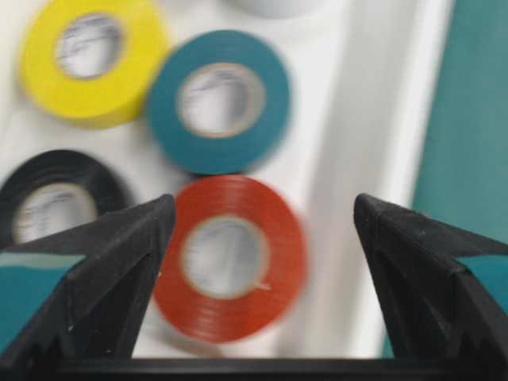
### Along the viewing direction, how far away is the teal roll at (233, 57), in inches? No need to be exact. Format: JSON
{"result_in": 9}

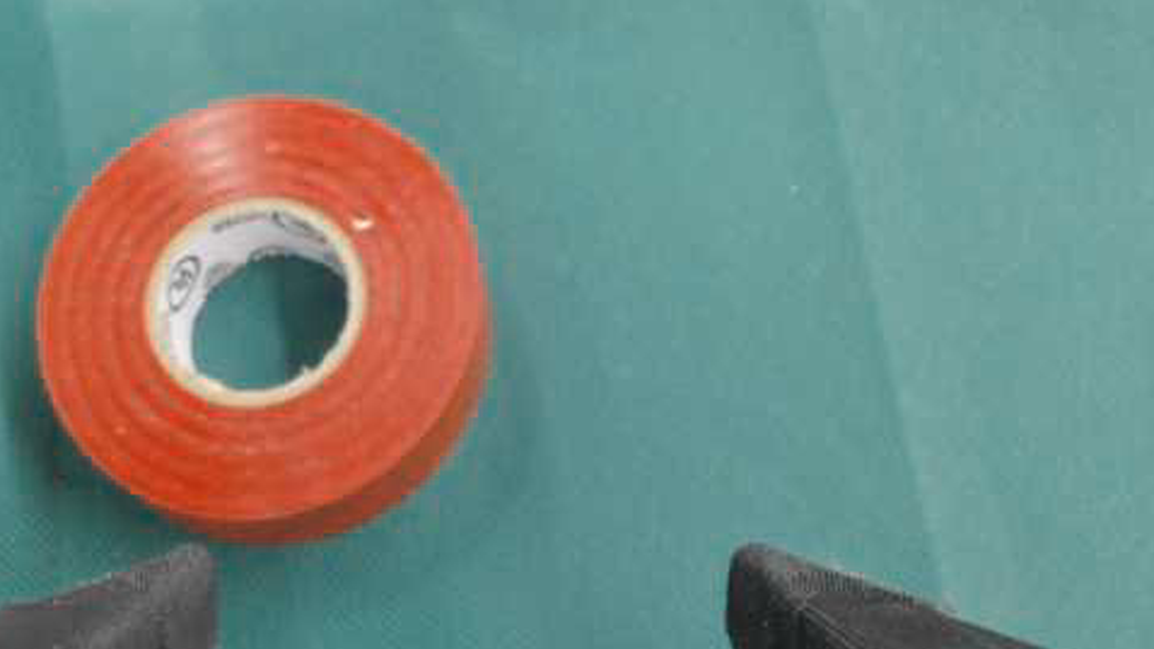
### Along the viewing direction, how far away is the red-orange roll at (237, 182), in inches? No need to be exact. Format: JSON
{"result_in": 10}

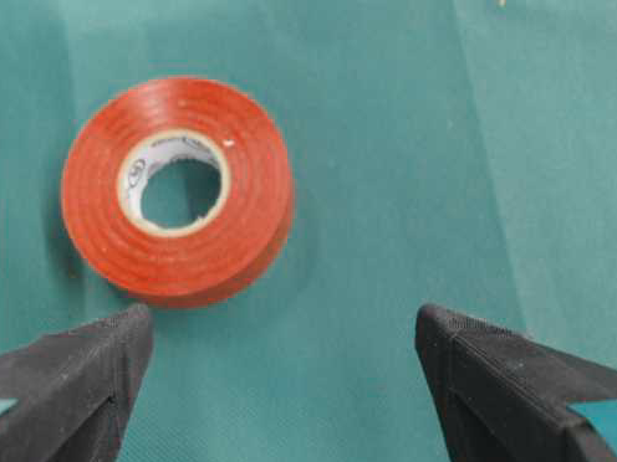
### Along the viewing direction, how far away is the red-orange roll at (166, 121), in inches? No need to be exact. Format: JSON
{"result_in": 10}

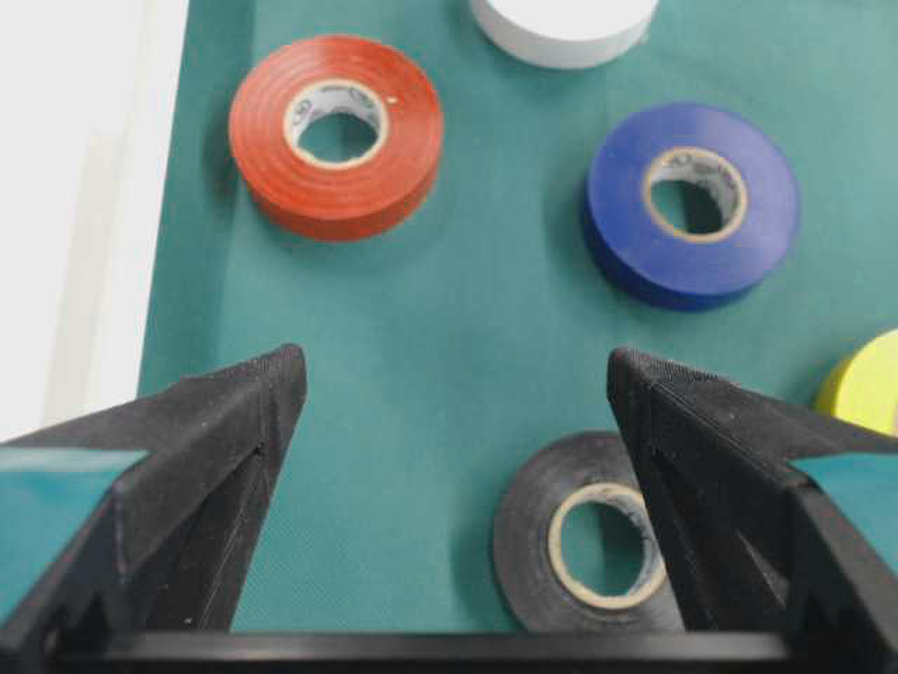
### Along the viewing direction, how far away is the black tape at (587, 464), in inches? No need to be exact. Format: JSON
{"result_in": 11}

